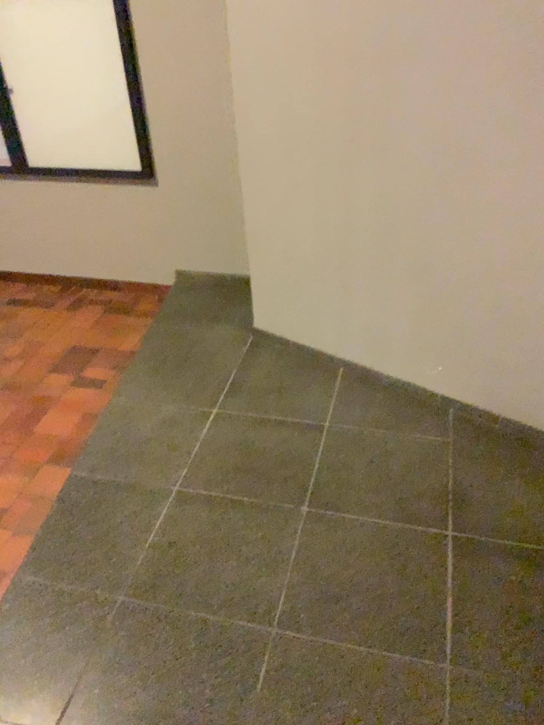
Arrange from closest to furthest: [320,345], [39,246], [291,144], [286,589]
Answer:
[286,589] → [291,144] → [320,345] → [39,246]

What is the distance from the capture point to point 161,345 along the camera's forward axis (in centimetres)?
361

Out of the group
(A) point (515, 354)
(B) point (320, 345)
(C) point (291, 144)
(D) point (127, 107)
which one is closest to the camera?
(A) point (515, 354)

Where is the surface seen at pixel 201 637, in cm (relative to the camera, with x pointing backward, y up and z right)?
(-207, -97, -24)

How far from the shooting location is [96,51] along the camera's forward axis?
3.60 meters

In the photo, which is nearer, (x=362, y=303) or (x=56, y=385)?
(x=362, y=303)

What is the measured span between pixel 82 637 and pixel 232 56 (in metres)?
2.51

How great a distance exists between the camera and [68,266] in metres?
4.60

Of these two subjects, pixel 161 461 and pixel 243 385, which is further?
pixel 243 385

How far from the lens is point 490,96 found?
222 cm

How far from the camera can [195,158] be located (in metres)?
3.83

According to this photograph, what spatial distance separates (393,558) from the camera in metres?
2.30

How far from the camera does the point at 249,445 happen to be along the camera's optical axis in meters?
2.87

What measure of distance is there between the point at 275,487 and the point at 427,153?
5.05 feet

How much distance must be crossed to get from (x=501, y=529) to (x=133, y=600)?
56.5 inches

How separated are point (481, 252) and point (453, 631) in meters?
1.48

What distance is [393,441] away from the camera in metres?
2.83

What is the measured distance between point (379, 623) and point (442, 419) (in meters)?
1.14

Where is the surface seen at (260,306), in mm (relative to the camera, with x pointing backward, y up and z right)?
(-3521, 284, -59)

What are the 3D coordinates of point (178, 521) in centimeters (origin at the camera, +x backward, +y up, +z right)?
(-250, -69, -38)

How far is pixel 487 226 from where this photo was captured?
2.46m

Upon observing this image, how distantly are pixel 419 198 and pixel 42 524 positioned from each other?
2115mm

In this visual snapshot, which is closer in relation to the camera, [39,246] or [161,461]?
[161,461]
